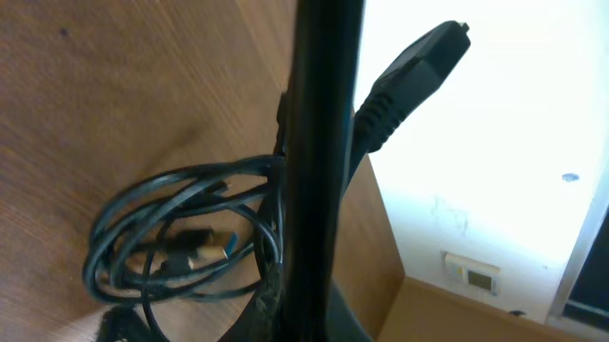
1. depth check: the spot at (115, 149) vs the spot at (484, 280), which is farther
spot at (484, 280)
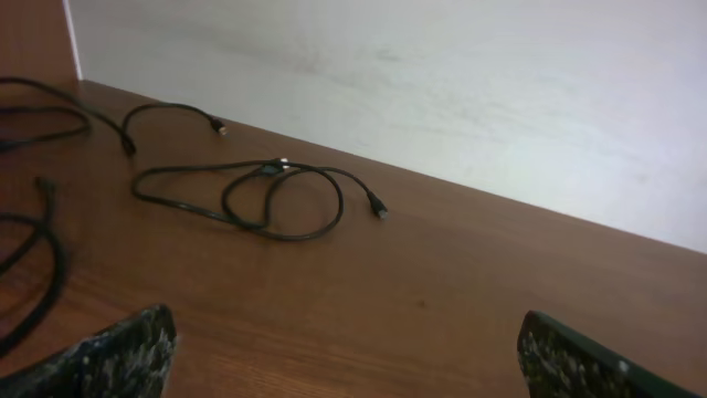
2. depth check: the spot at (519, 305) vs the spot at (412, 59), which is farther
spot at (412, 59)
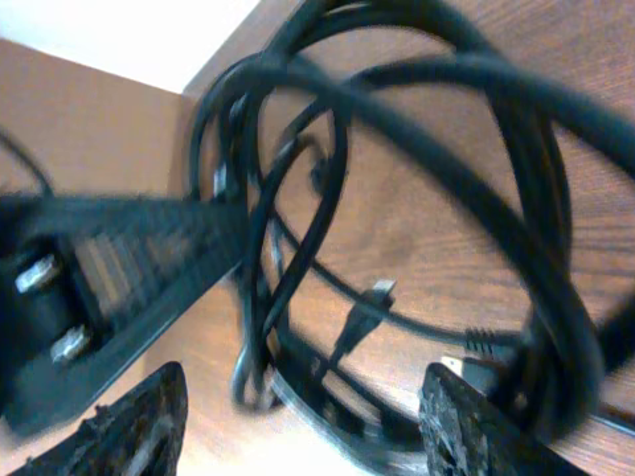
3. depth check: the spot at (146, 365) vs the spot at (453, 304), which is farther
spot at (146, 365)
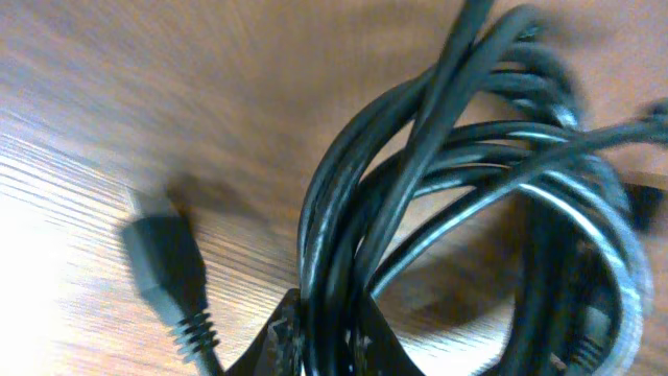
4. depth check: the spot at (47, 25) vs the spot at (598, 77), which is farther
spot at (598, 77)
